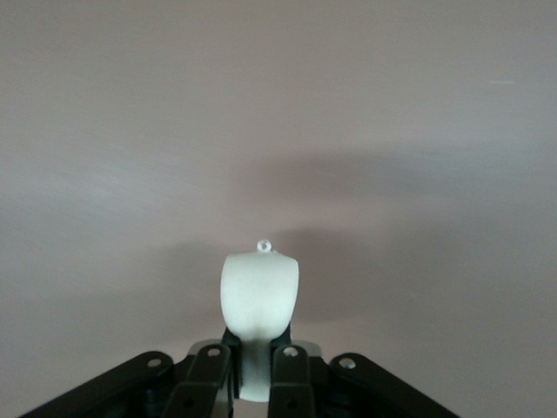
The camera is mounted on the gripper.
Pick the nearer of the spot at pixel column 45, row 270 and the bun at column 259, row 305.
The bun at column 259, row 305

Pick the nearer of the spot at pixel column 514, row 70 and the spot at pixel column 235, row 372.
The spot at pixel column 235, row 372

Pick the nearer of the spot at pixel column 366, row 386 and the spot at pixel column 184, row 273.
The spot at pixel column 366, row 386

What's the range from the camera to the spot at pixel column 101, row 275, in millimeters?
Around 218mm

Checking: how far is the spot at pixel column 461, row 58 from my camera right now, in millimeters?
Around 223mm

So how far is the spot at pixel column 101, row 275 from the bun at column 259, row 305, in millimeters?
Around 140mm

